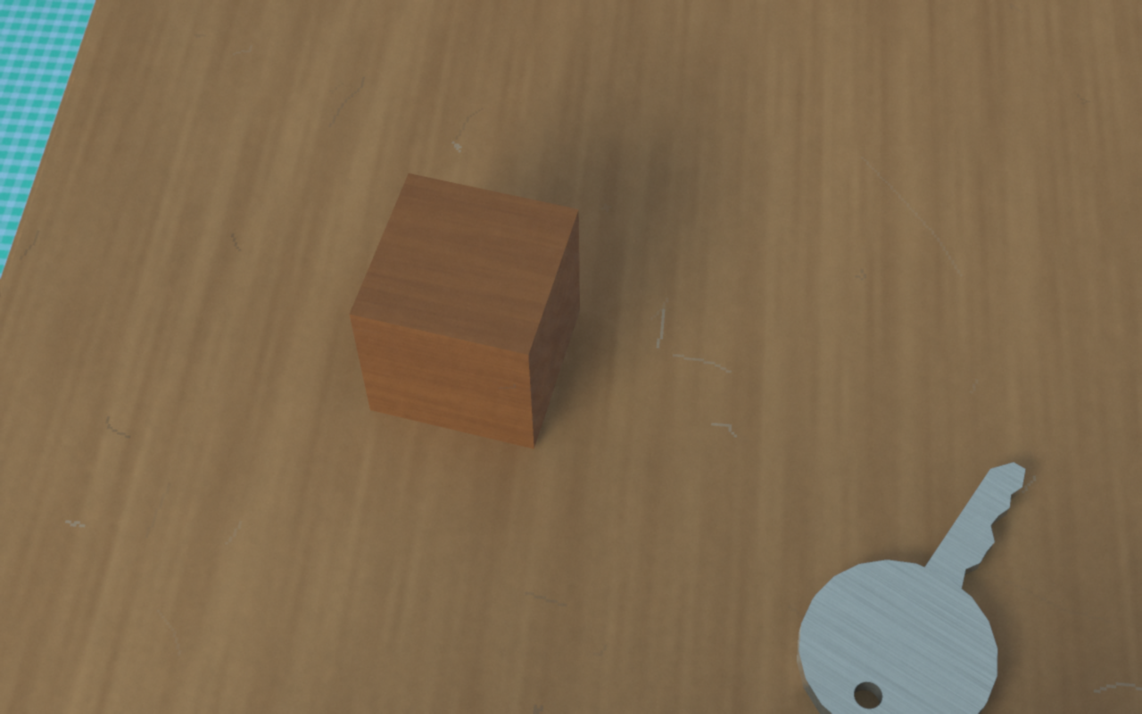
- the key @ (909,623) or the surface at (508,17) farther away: the surface at (508,17)
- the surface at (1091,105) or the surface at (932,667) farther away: the surface at (1091,105)
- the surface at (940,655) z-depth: 235 millimeters
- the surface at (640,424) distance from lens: 260 millimeters
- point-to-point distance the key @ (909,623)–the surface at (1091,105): 108 millimeters
